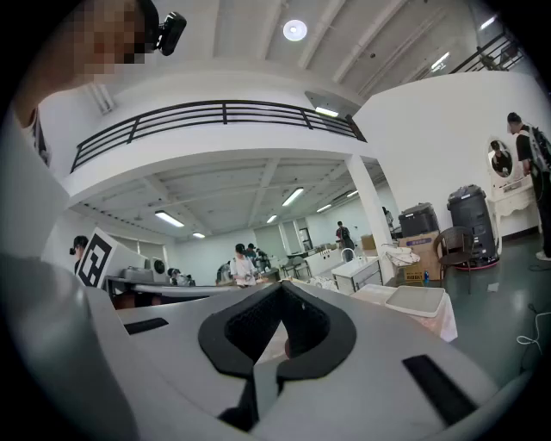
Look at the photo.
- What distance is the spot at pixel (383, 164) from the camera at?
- 2.26m
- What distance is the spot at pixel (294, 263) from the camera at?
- 4.40m
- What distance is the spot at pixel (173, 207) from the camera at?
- 2.48m
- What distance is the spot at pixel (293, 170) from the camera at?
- 2.63m
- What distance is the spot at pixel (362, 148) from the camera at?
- 2.23m
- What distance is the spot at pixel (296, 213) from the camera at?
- 5.29m
